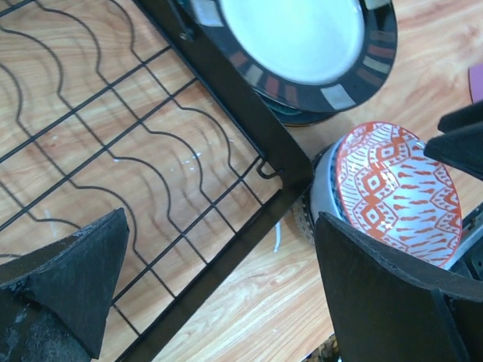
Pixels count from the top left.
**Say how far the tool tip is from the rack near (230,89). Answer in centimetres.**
15.9

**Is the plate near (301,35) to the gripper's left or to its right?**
right

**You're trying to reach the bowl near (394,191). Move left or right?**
right

